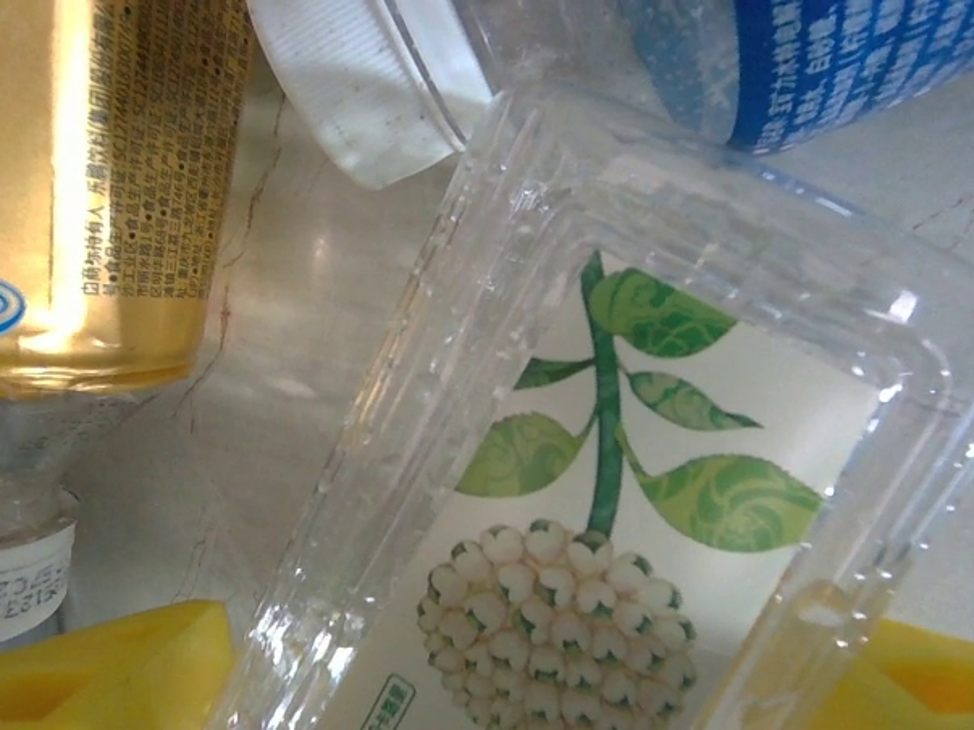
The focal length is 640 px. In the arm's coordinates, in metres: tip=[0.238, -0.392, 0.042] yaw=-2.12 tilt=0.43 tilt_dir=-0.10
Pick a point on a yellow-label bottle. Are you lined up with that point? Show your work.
Yellow-label bottle: pixel (81, 194)
Spot straight below the gripper: (480, 629)
Error right in the picture ≈ -0.044 m
Error up in the picture ≈ 0.060 m
Picture right, in the arm's axes = (cos(yaw), sin(yaw)) = (cos(-2.12), sin(-2.12)) = (-0.522, -0.853)
Picture up, in the arm's axes = (-sin(yaw), cos(yaw)) = (0.853, -0.522)
Move = error right × picture right + error up × picture up = -0.044 × (-0.522, -0.853) + 0.060 × (0.853, -0.522) = (0.074, 0.006) m
Goal = tip + move = (0.238, -0.392) + (0.074, 0.006) = (0.312, -0.386) m
Length of the move = √(0.074² + 0.006²) = 0.074 m
Lined up (within 0.02 m)? 0.074 ≥ 0.02, so no
